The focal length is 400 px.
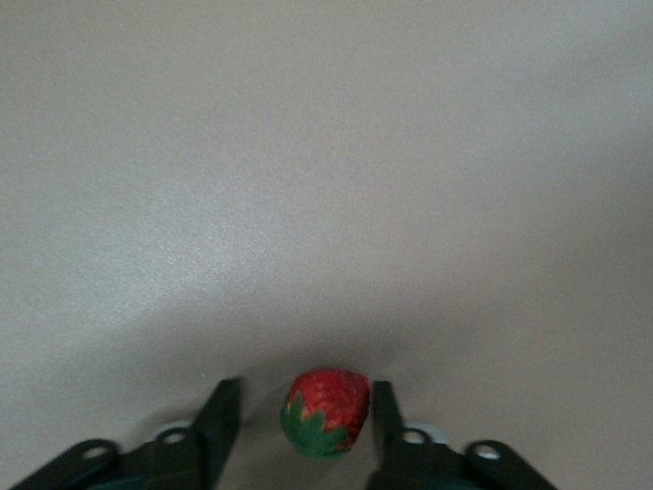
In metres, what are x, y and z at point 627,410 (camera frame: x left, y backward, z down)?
(-0.144, -0.187, 0.079)

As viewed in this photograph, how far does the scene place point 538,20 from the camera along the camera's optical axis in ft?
0.688

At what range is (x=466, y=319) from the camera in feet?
0.579

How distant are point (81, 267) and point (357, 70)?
14.2 centimetres

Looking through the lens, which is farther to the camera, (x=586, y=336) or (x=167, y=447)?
(x=586, y=336)

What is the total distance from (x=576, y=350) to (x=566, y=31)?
16.7 cm

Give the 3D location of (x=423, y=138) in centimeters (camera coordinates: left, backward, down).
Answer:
(-4.5, -18.5, -4.9)

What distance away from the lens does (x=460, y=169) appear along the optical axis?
0.613 ft

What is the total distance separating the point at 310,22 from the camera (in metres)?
0.182

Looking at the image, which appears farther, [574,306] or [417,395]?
[574,306]

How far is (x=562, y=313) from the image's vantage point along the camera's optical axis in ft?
0.614

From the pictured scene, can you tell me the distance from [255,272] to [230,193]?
0.112ft

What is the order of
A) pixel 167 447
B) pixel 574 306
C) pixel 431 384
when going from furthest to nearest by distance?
pixel 574 306 → pixel 431 384 → pixel 167 447

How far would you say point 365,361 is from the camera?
0.539 feet

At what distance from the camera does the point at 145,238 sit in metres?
0.154

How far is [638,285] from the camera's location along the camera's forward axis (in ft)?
0.652

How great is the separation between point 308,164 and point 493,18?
0.129 meters

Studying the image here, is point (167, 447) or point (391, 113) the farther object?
point (391, 113)

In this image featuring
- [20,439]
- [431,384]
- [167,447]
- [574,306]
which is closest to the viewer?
[167,447]

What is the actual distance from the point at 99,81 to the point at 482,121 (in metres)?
0.170

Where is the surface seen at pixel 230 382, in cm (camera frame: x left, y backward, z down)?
(3.7, -15.3, 5.3)

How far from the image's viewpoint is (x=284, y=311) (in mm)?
161

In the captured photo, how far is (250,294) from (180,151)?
64 millimetres
